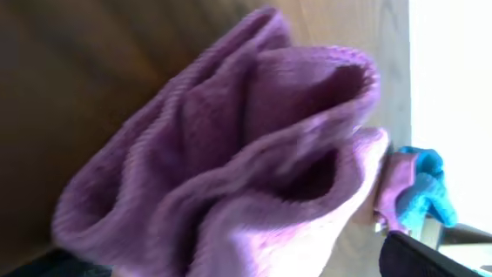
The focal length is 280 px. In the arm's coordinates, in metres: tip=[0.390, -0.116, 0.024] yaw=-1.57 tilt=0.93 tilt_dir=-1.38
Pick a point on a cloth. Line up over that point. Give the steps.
Cloth: at (211, 203)
Going straight down, the gripper lands at: (240, 243)
Error right in the picture ≈ -0.015 m
Error up in the picture ≈ 0.022 m
Picture right, in the arm's axes = (cos(yaw), sin(yaw)) = (cos(-1.57), sin(-1.57)) = (0.001, -1.000)
Picture up, in the arm's axes = (-sin(yaw), cos(yaw)) = (1.000, 0.001)
Move = error right * picture right + error up * picture up = -0.015 * (0.001, -1.000) + 0.022 * (1.000, 0.001) = (0.022, 0.015) m
Goal = tip + move = (0.390, -0.116) + (0.022, 0.015) = (0.412, -0.101) m
Distance to move = sqrt(0.022^2 + 0.015^2) = 0.027 m
Already lined up (within 0.02 m)? 0.027 >= 0.02, so no
